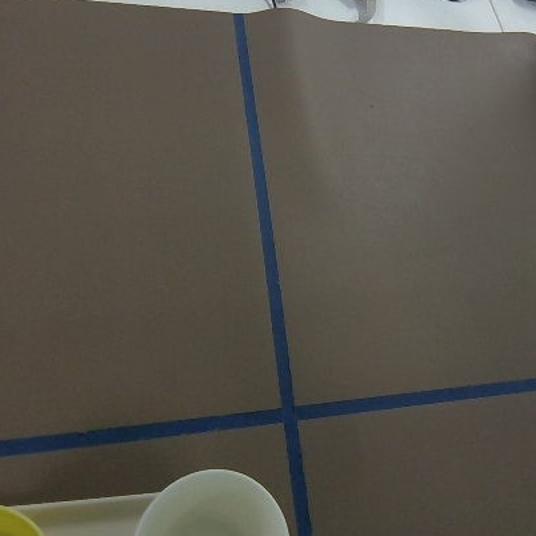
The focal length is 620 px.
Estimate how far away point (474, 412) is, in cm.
46.9
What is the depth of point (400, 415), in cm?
45.2
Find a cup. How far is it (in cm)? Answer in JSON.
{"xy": [212, 502], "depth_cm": 37.4}
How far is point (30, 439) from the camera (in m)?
0.382
